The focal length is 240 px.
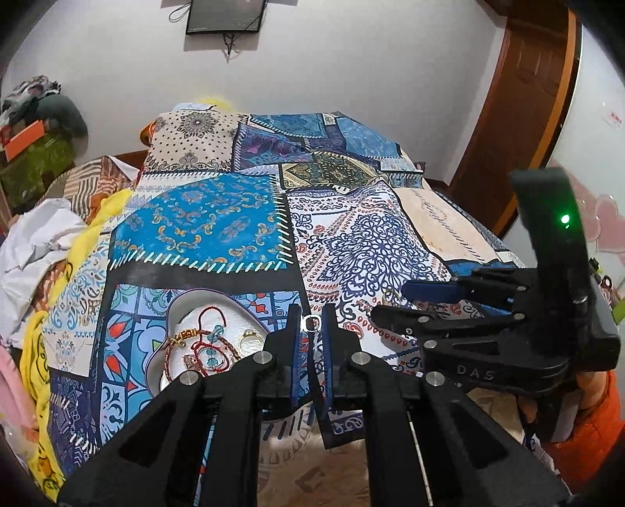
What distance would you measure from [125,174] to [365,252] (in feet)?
3.01

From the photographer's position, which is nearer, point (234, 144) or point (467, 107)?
point (234, 144)

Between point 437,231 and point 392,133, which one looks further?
point 392,133

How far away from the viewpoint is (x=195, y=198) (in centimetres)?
29.8

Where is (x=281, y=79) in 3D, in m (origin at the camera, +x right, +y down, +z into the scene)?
(-0.186, -1.009, 1.134)

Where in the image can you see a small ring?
[311,323]

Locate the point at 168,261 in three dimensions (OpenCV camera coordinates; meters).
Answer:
(-0.149, 0.010, 0.216)

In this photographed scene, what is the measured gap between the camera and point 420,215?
0.35 m

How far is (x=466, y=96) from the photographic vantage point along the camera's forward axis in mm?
1412

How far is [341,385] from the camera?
69mm

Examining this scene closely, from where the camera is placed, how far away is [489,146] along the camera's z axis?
4.772 ft

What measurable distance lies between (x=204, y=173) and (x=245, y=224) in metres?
0.28

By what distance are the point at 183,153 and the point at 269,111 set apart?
1025 millimetres

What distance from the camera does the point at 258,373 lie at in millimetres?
71

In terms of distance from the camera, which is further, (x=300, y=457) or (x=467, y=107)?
(x=467, y=107)

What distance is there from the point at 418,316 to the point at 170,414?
5.57 inches

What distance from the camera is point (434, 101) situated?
1429mm

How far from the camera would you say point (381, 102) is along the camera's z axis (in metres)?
1.39
